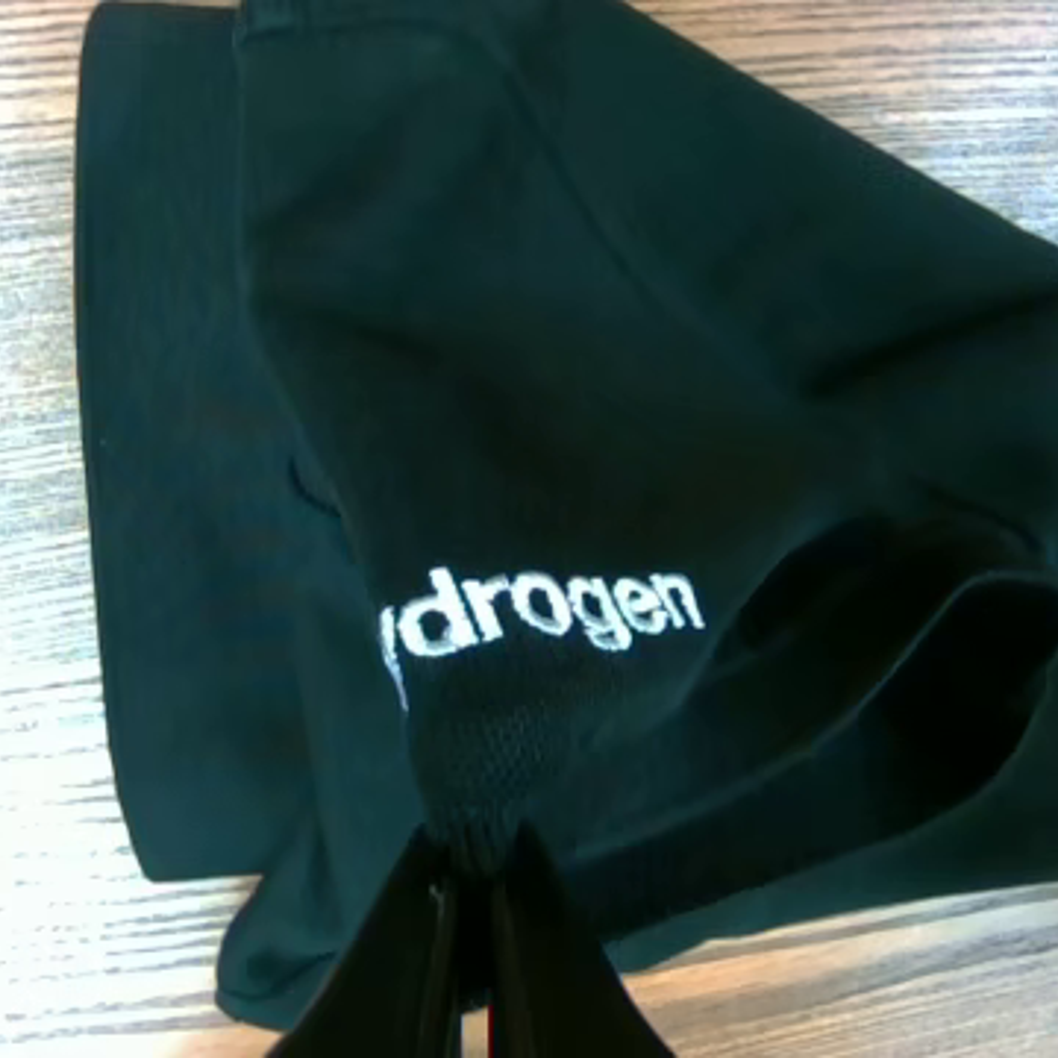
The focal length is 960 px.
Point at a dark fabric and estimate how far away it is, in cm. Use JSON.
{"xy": [962, 509], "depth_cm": 24.8}
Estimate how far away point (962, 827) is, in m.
0.280
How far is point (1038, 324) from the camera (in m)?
0.244
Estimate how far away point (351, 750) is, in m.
0.231
